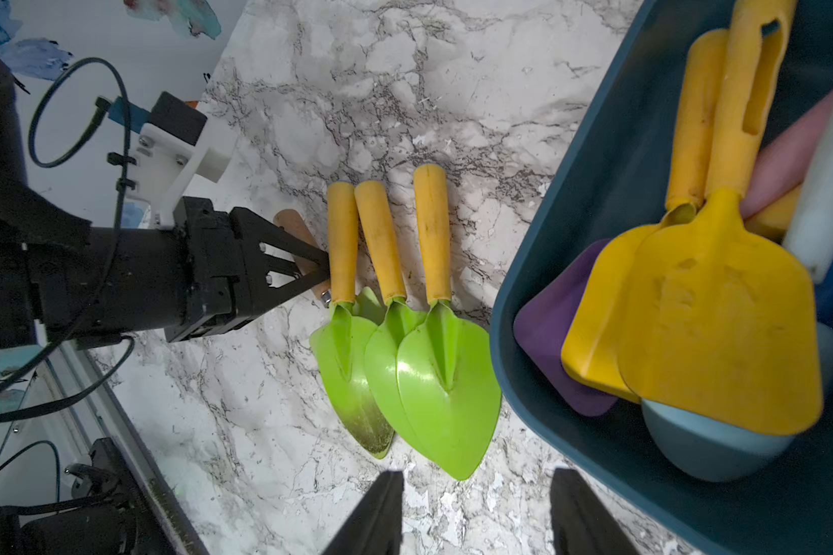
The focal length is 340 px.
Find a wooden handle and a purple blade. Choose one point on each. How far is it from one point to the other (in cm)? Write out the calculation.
Wooden handle: pixel (430, 175), depth ≈ 24.8 cm
Purple blade: pixel (544, 318), depth ≈ 18.8 cm
Gap across the image ≈ 11.7 cm
Depth gap = 24.8 − 18.8 = 6.0 cm
Distance = √(gap across the image² + depth gap²) = √(11.7² + 6.0²) = 13.1 cm
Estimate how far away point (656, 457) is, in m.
0.182
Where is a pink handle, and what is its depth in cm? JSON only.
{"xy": [780, 167], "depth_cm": 16.4}
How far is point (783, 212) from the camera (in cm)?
16.5
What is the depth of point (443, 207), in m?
0.245
